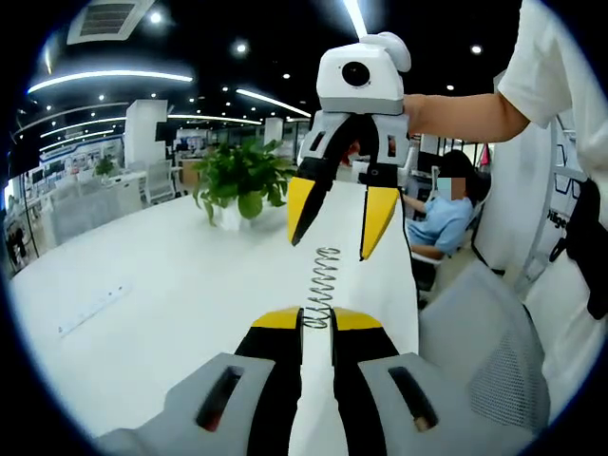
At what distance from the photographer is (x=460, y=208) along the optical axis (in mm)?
793

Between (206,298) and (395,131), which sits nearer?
(395,131)

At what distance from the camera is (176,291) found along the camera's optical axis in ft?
1.117

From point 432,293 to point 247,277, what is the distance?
109.2 cm

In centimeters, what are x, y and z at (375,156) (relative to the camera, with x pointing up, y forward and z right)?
(5.1, 14.4, 4.9)

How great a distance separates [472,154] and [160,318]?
5188 millimetres

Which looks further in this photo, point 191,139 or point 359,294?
point 191,139

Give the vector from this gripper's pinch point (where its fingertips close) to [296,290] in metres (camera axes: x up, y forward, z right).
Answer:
(-0.084, 0.292, -0.036)

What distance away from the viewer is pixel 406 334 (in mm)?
293

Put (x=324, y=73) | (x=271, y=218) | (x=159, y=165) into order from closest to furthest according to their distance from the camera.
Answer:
1. (x=324, y=73)
2. (x=271, y=218)
3. (x=159, y=165)

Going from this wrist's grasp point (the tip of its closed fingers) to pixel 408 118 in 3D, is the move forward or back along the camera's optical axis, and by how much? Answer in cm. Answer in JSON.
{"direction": "forward", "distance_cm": 3.4}

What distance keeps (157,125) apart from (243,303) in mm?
3924

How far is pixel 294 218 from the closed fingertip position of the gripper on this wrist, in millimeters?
72

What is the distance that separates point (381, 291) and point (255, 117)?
20.825 feet

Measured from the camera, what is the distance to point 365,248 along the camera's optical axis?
12.1 centimetres

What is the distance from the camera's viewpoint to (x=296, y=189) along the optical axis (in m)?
0.152

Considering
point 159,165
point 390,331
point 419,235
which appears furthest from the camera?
point 159,165

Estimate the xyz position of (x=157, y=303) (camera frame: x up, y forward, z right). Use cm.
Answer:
(-16.4, 29.3, -31.4)

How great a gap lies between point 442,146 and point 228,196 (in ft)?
19.684

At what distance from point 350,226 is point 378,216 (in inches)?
25.69

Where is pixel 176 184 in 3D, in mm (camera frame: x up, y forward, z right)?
(654, 2847, -2343)

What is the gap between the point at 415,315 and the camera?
1.101 ft

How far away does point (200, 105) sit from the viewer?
465.0 centimetres

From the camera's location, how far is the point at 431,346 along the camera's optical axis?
25.1 centimetres

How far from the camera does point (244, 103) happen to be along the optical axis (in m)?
5.129

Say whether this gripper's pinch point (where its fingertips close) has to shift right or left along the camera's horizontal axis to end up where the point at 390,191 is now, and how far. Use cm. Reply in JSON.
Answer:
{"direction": "right", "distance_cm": 5.0}

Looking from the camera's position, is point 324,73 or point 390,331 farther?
point 390,331
